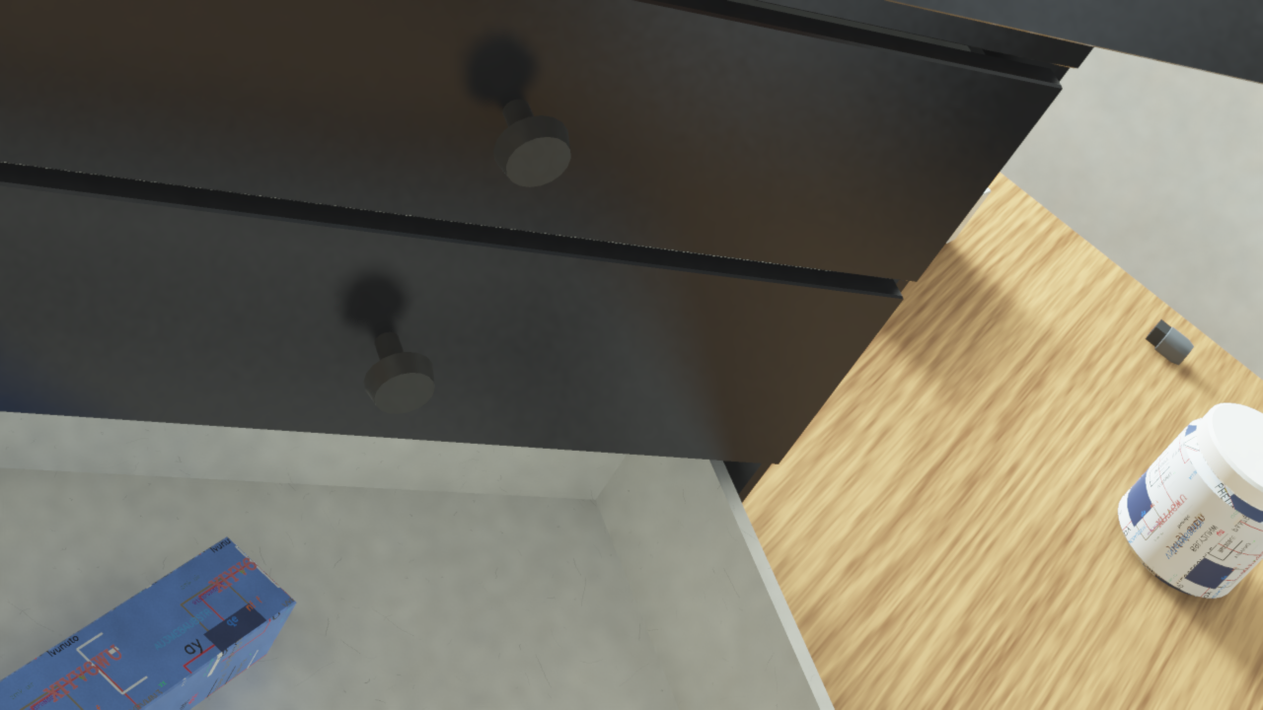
range the spot at pixel 779,613 to the plug near 1169,342 ... 62.4 centimetres
nearer to lens (the spot at pixel 443,523 / the plug near 1169,342) ... the spot at pixel 443,523
nearer of the spot at pixel 696,629 and the spot at pixel 1051,123 ... the spot at pixel 696,629
closer: the spot at pixel 151,277 or the spot at pixel 365,545 ... the spot at pixel 151,277
camera-to-spot at pixel 249,345 distance ... 81.8 centimetres
the spot at pixel 779,613 z distance from camera ... 97.3 centimetres
d(the spot at pixel 249,345, the spot at pixel 696,629) ... 30.5 centimetres
